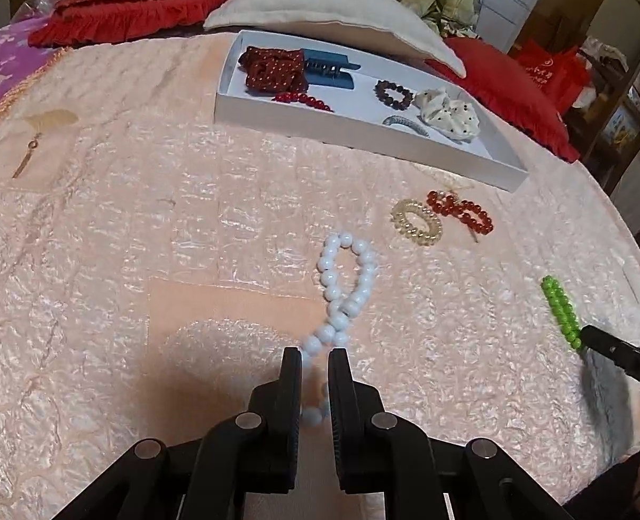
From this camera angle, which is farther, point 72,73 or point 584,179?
point 584,179

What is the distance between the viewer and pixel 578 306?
0.256 metres

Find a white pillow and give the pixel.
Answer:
(331, 9)

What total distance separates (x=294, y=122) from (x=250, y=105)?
3.9cm

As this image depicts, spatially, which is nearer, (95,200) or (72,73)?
(95,200)

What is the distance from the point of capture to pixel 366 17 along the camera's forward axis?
0.402 m

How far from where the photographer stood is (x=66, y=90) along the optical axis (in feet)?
0.789

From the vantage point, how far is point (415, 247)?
0.225m

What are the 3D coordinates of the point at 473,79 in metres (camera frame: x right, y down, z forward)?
(0.303, -0.362, 0.523)

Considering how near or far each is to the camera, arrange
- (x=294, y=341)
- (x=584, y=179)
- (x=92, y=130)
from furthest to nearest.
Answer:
(x=584, y=179) → (x=92, y=130) → (x=294, y=341)

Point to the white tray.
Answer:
(369, 118)

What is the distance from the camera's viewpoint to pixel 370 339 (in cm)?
17.3

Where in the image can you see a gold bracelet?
(416, 221)

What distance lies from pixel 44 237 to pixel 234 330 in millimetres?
137

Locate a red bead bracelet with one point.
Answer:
(462,209)

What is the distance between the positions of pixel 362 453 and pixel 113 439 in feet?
0.368

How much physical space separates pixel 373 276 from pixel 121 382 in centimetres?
15.2

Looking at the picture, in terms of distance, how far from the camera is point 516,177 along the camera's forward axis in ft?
1.030

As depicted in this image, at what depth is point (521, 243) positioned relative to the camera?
276mm

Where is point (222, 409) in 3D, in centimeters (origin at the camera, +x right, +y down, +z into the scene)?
(-4.3, 6.6, 13.0)

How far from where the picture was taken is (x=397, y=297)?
19.4cm

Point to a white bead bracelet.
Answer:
[343, 284]
